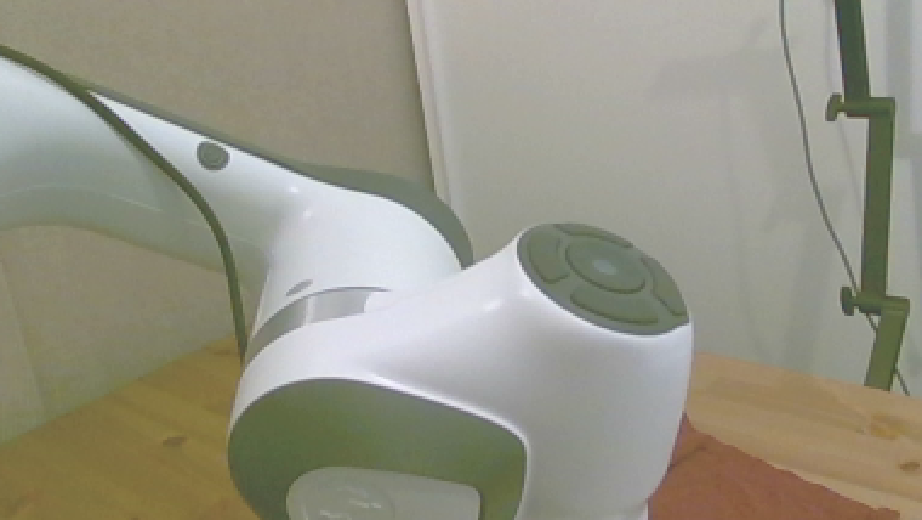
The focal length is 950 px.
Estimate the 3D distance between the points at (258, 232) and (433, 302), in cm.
11.6
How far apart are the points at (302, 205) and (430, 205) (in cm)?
6.1
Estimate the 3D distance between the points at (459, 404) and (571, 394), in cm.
4.0
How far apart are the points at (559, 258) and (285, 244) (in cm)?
13.9
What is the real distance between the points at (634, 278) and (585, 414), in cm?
5.4
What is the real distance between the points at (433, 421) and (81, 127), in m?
0.184
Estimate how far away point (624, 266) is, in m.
0.363
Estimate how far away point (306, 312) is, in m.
0.365
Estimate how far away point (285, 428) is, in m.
0.331
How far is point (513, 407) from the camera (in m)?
0.342
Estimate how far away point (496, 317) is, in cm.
34.1
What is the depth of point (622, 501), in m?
0.365
